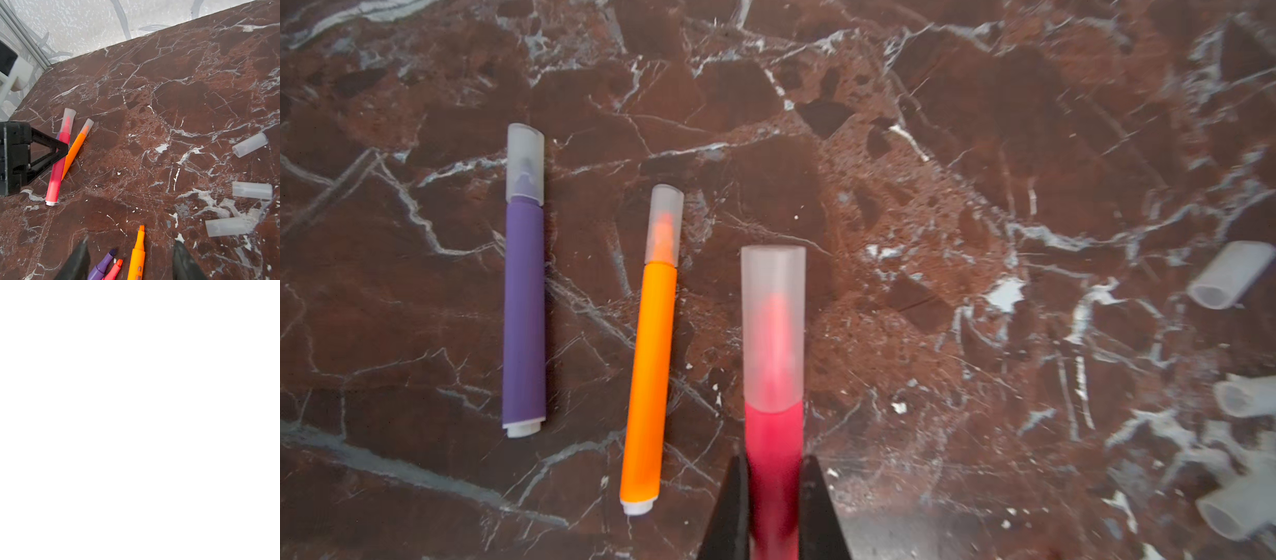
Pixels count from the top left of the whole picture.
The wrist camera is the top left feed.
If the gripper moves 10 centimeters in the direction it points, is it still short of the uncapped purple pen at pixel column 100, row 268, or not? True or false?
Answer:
False.
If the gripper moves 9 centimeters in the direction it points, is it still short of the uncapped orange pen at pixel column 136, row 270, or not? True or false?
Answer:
False.
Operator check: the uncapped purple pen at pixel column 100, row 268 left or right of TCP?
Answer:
Should be left.
